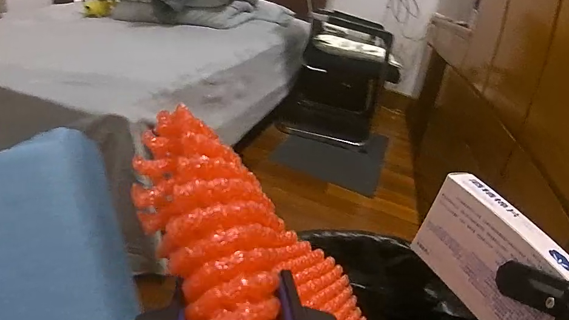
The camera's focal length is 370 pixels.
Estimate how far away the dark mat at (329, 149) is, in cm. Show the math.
True size ≈ 49.3 cm
Endpoints: (288, 135), (381, 168)
Size in pixels = sqrt((381 - 288)^2 + (168 - 135)^2) = 99 px
Depth = focal length * true size / size in pixels = 370 * 49.3 / 99 = 184.3 cm
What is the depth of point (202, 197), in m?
0.106
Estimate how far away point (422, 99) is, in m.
2.005
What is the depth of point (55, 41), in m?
1.234
